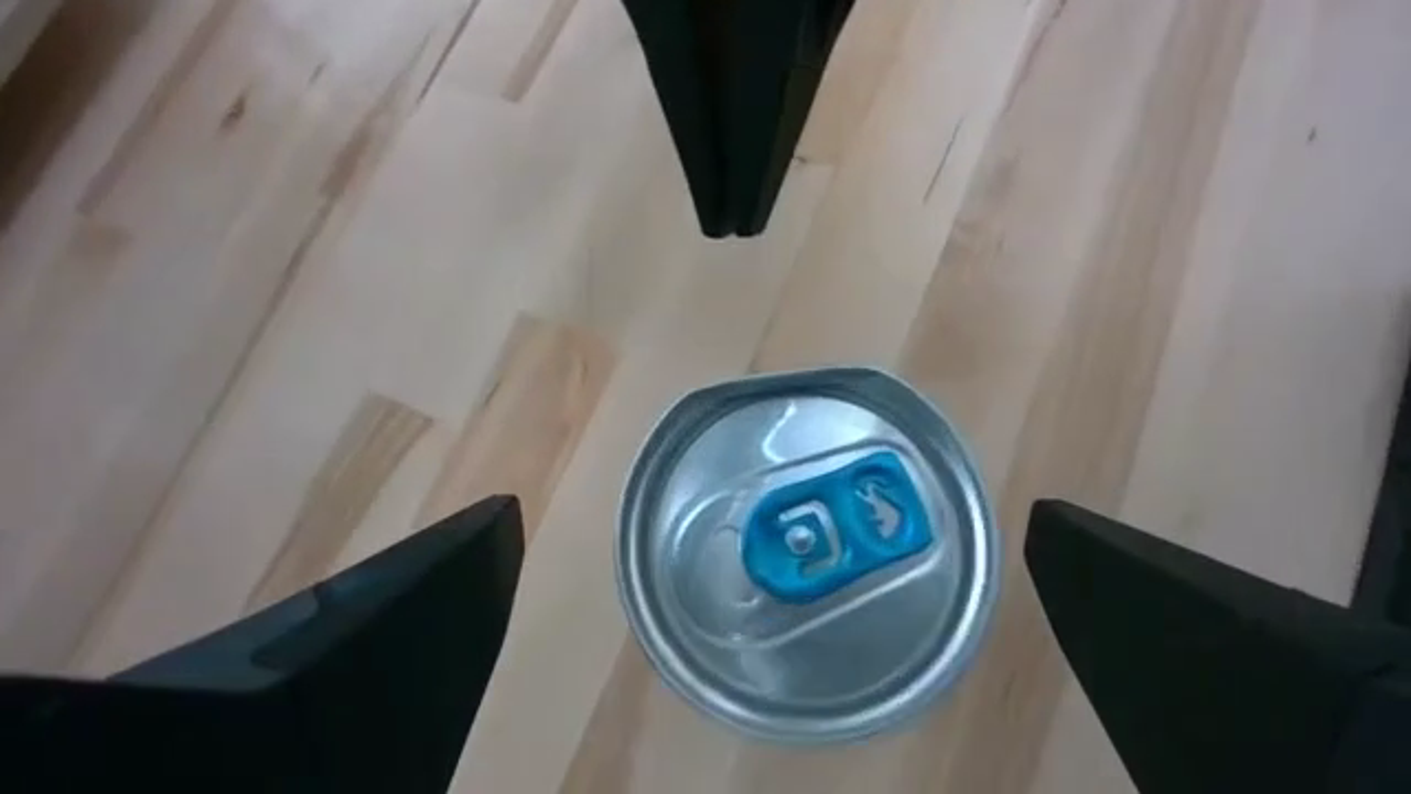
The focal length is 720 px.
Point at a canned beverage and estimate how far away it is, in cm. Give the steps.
Position in the image: (810, 537)
Edges: (617, 578), (997, 537)
Span in pixels = sqrt((997 - 617)^2 + (578 - 537)^2) = 382 px
True span ≈ 5.3 cm
Distance = focal length * true span / span in pixels = 720 * 5.3 / 382 = 10.0 cm
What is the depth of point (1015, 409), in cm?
23.2
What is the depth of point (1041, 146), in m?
0.25
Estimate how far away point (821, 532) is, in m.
0.10
